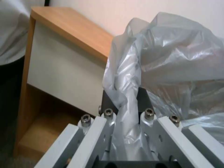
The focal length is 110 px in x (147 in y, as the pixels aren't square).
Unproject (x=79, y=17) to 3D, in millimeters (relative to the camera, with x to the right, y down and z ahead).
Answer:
(-142, -211, 483)

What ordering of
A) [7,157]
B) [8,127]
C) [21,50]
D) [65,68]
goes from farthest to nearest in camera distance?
[8,127]
[7,157]
[21,50]
[65,68]

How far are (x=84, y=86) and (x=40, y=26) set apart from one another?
160 millimetres

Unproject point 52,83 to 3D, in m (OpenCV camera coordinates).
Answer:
(-0.176, 0.000, 0.332)

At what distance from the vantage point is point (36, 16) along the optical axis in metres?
0.258

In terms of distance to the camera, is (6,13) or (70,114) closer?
(6,13)

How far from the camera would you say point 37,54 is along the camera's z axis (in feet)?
0.991

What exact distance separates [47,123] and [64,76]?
304 millimetres

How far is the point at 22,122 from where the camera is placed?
1.300ft

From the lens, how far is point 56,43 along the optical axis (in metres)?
0.292

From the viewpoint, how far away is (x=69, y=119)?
60.5 cm

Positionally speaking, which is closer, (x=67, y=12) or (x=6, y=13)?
(x=6, y=13)

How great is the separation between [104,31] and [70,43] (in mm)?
306

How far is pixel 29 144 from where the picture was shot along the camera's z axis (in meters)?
0.438

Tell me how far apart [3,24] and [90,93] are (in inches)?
10.01

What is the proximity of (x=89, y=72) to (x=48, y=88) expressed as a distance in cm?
13.1

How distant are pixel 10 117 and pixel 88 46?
50.8 centimetres

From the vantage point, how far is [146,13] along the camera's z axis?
1.913 ft

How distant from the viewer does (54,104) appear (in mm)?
619

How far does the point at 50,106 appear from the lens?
597 mm

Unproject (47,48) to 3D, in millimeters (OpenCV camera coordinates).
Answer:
(-169, -70, 296)

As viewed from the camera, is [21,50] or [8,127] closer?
[21,50]

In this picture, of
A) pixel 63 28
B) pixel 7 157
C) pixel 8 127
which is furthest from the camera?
pixel 8 127
